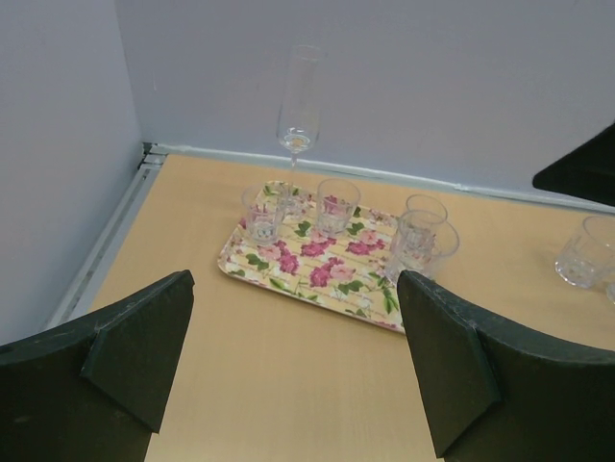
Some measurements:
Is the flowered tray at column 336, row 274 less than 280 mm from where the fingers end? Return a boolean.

false

